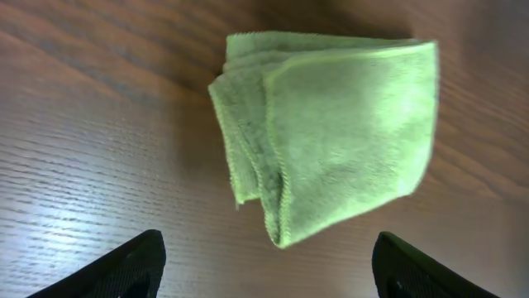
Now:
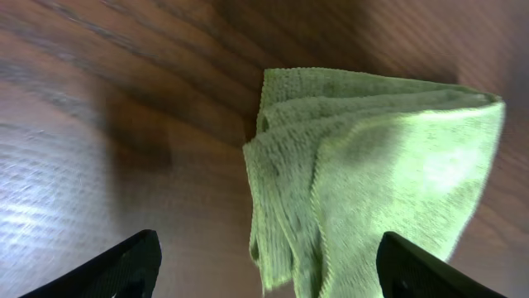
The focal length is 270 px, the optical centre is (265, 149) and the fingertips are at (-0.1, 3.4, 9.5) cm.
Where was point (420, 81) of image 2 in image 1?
[370, 39]
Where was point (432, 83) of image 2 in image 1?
[383, 39]
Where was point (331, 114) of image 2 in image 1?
[277, 61]
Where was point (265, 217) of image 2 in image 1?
[231, 143]
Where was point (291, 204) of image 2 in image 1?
[249, 131]
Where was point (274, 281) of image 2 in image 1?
[245, 198]
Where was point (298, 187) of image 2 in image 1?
[255, 118]
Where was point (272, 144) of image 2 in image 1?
[226, 81]
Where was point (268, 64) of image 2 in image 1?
[231, 33]
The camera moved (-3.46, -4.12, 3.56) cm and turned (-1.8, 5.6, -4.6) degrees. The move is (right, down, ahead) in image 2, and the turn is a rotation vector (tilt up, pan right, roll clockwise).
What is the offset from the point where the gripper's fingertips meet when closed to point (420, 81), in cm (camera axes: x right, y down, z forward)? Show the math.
In image 1: (370, 39)
Lens distortion: small
Corrected for the turn = (370, 39) rotated by (1.8, -5.6, 4.6) degrees = (350, 41)
Shift in x = 350 − 420 = -70 px
Pixels from centre = 350 − 265 = 85 px
Depth = (focal length × move right − pixels from centre × move ahead) / shift = (270 × (-3.46) − 85 × 3.56) / (-70) = (-934.2 − 302.6) / (-70) = -1236.8 / (-70) = 17.7 cm
Right of the camera = (x − centre x) × depth / focal length = (420 − 265) × 17.7 / 270 = 10.2 cm
Down from the camera = (y − centre y) × depth / focal length = (81 − 149) × 17.7 / 270 = -4.5 cm
From the fingertips = (right, down, depth) − fingertips = (10.2, -4.5, 17.7) − (-0.1, 3.4, 9.5) = (10.3, -7.9, 8.2) cm
Between the fingers? no
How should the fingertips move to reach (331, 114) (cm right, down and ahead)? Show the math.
In image 1: (277, 61)
Lens distortion: small
Corrected for the turn = (277, 61) rotated by (1.8, -5.6, 4.6) degrees = (258, 52)
Shift in x = 258 − 331 = -73 px
Pixels from centre = 258 − 265 = -7 px
Depth = (focal length × move right − pixels from centre × move ahead) / shift = (270 × (-3.46) − (-7) × 3.56) / (-73) = (-934.2 − (-24.92)) / (-73) = -909.28 / (-73) = 12.5 cm
Right of the camera = (x − centre x) × depth / focal length = (331 − 265) × 12.5 / 270 = 3.1 cm
Down from the camera = (y − centre y) × depth / focal length = (114 − 149) × 12.5 / 270 = -1.6 cm
From the fingertips = (right, down, depth) − fingertips = (3.1, -1.6, 12.5) − (-0.1, 3.4, 9.5) = (3.2, -5.0, 3.0) cm
Between the fingers? no
